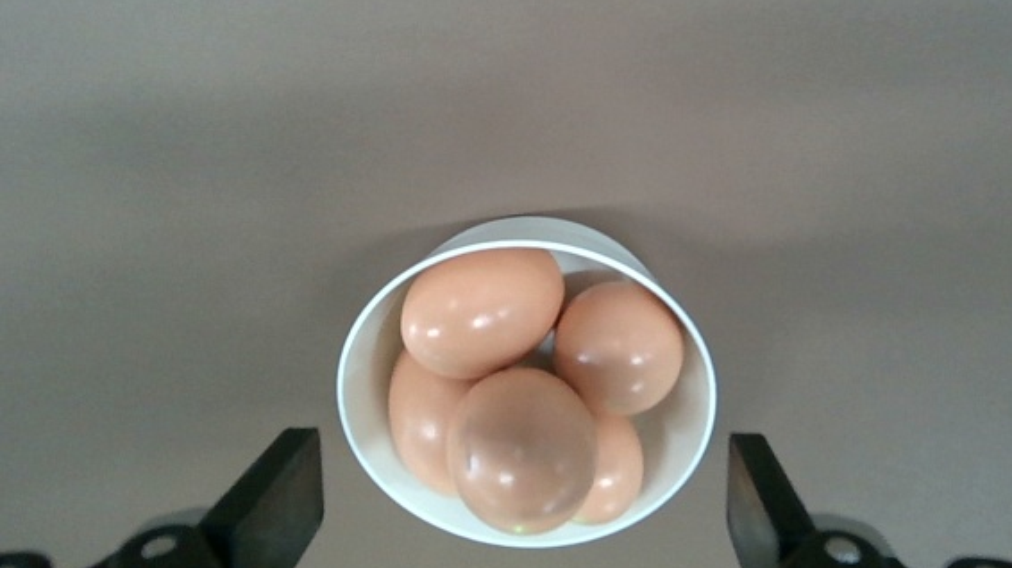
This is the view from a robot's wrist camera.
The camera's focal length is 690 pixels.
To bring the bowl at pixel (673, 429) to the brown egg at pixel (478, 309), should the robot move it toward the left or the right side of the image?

Left.

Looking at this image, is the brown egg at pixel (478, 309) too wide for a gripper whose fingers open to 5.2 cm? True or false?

False.

